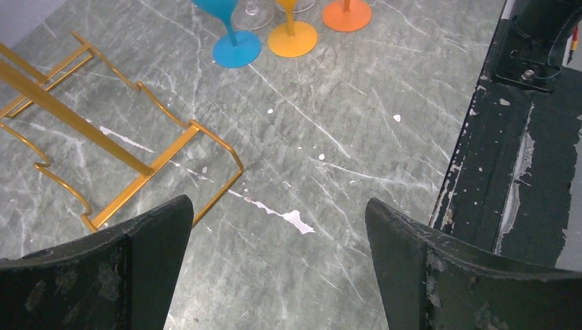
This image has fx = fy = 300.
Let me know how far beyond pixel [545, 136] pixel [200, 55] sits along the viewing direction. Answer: 11.9 centimeters
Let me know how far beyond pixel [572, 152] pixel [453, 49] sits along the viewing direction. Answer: 8.4 centimeters
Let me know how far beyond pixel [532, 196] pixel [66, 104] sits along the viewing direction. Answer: 13.1 centimeters
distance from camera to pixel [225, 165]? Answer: 35.6 centimeters
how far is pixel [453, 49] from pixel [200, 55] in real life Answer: 35.8 centimeters
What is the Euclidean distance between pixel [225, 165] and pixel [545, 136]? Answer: 36.3 centimeters
